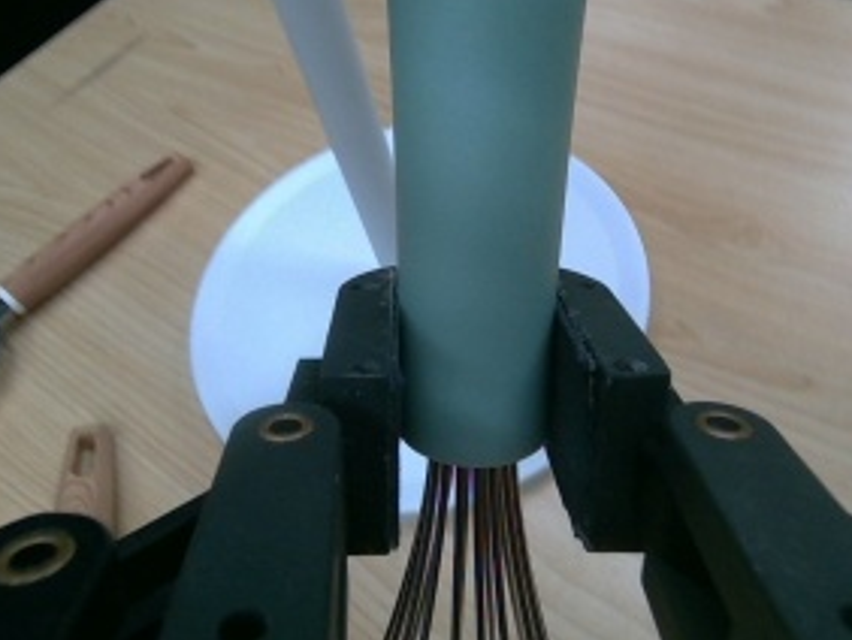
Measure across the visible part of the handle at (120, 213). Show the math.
Actual size: about 12.0 cm
Edge pixels: (8, 302), (188, 160)
Size in the image = sqrt((188 - 8)^2 + (302 - 160)^2) = 229 px
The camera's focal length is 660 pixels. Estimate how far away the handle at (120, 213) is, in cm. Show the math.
Distance = focal length * actual size / size in the image = 660 * 12.0 / 229 = 34.6 cm
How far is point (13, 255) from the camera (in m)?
0.371
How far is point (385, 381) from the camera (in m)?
0.076
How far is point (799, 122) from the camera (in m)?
0.324
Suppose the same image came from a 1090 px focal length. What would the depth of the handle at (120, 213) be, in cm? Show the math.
Distance = focal length * actual size / size in the image = 1090 * 12.0 / 229 = 57.1 cm
